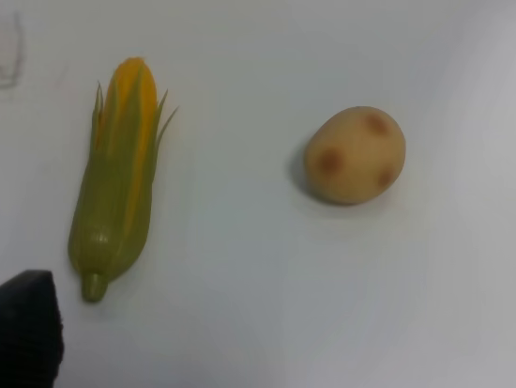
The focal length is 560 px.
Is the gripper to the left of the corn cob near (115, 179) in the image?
nope
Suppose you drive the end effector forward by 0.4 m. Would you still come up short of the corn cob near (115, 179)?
nope
